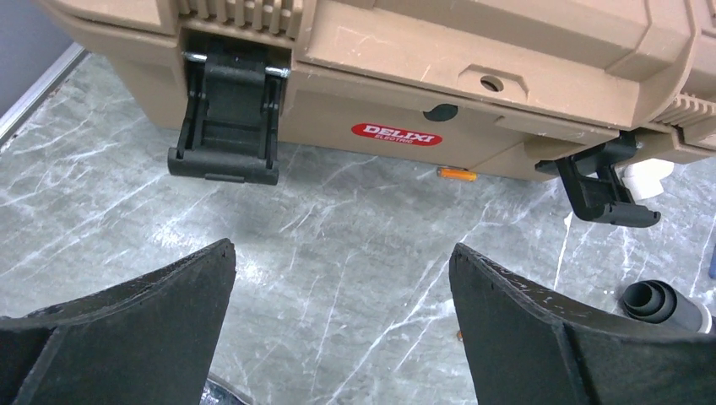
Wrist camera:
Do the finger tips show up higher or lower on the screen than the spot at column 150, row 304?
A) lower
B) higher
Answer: B)
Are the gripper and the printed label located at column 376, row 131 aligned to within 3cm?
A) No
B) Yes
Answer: A)
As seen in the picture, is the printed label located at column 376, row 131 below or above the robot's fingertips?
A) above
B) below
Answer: A)
